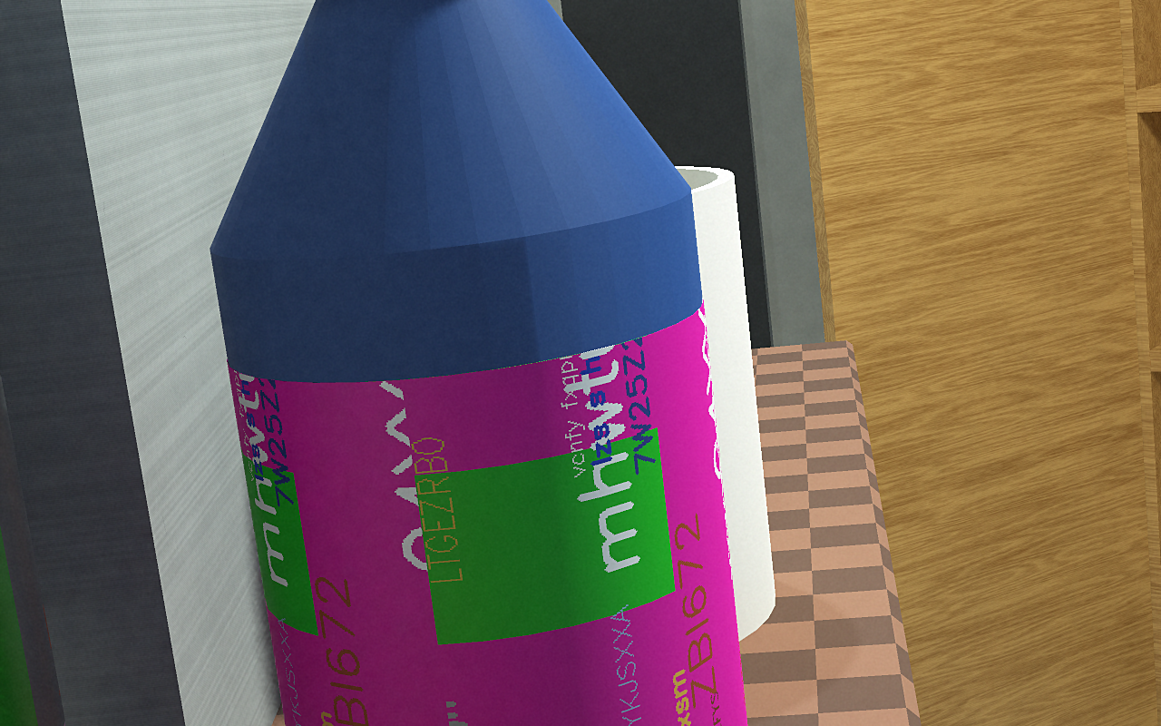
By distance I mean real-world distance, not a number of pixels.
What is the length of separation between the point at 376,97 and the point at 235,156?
15.8 cm

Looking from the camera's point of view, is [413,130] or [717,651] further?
[717,651]

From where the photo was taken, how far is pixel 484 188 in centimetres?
19.6

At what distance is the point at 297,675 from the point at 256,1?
216 millimetres

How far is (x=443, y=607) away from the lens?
0.662 feet

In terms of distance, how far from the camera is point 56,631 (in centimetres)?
26.3

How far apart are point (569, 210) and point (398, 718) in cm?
6.2

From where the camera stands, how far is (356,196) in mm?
197

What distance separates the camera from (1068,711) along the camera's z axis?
147.3cm

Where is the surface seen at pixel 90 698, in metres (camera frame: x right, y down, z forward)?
(-0.073, 0.050, 0.265)

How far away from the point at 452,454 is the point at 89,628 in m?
0.092

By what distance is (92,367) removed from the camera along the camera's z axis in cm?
25.5

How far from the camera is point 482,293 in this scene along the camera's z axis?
7.66 inches

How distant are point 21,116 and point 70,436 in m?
0.046

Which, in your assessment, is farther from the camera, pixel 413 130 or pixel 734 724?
pixel 734 724

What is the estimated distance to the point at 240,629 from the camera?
31.0cm

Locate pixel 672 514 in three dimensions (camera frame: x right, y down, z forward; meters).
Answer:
(0.011, 0.018, 0.210)

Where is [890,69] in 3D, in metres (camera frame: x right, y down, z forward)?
(0.228, -0.216, 1.305)

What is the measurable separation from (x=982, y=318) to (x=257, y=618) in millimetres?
1119

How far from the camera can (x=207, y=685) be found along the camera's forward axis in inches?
11.10
